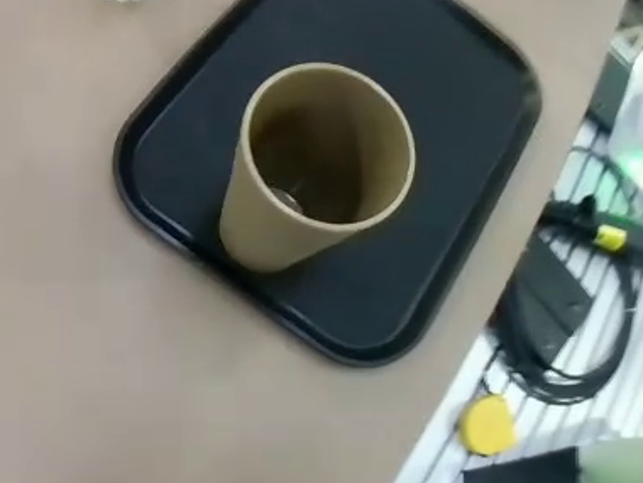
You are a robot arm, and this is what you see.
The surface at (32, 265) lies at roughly 37 centimetres from the camera.
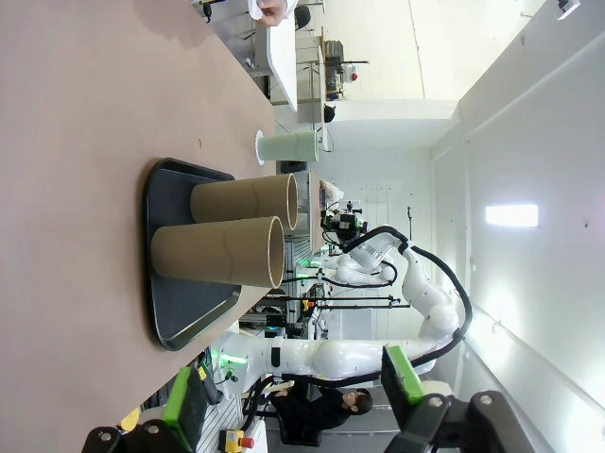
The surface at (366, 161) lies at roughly 466 centimetres from the camera.
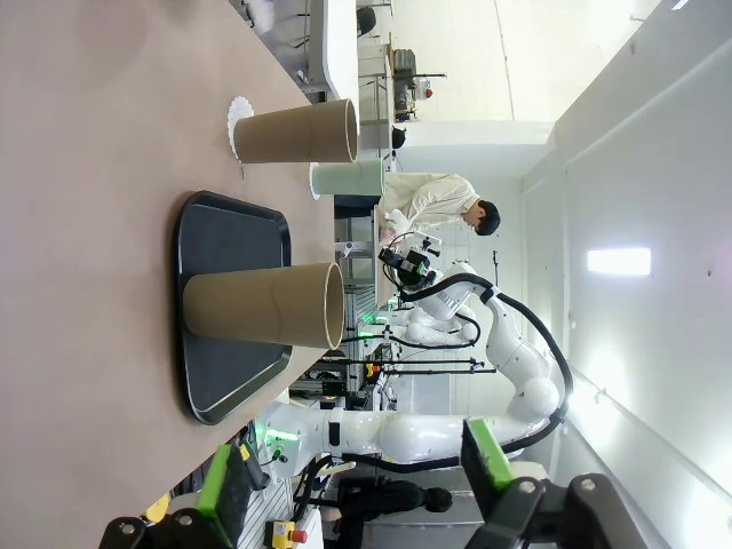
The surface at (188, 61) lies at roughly 38 centimetres from the camera.
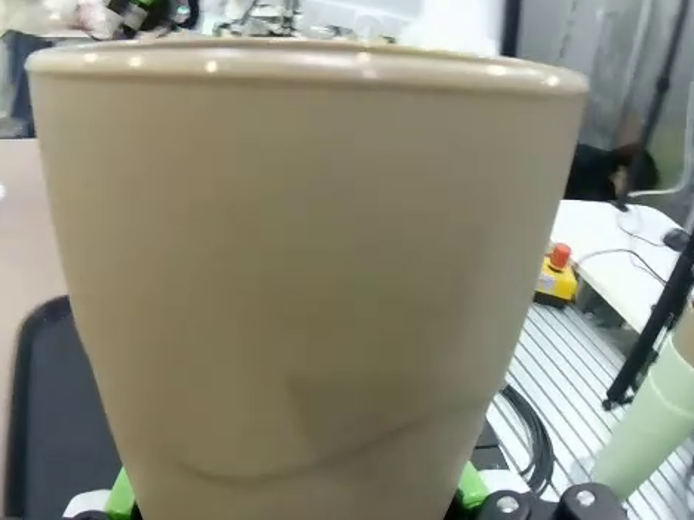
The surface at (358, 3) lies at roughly 199 centimetres from the camera.
